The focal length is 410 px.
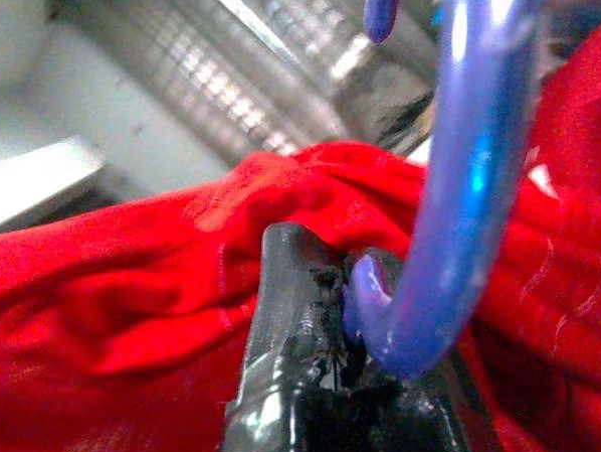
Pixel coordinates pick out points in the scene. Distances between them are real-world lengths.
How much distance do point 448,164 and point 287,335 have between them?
0.105 ft

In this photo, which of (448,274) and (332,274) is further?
(332,274)

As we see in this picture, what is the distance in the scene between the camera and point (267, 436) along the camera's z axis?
0.179 feet

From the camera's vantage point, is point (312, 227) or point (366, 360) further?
point (312, 227)

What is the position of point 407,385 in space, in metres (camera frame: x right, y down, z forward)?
(0.015, 0.023, 0.058)

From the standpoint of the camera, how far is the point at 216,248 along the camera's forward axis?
98mm

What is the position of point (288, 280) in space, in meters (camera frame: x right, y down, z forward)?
(-0.002, 0.009, 0.067)

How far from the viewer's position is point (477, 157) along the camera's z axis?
0.042 meters

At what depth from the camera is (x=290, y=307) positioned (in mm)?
61

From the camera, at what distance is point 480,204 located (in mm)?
43

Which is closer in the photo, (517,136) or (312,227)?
(517,136)

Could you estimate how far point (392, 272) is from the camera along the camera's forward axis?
64 mm

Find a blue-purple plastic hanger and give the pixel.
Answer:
[457,183]

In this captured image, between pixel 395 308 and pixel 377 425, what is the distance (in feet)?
0.054

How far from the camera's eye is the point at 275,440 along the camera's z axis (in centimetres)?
5.4

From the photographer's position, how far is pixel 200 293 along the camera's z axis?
97 millimetres

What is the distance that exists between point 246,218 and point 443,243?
2.31 inches
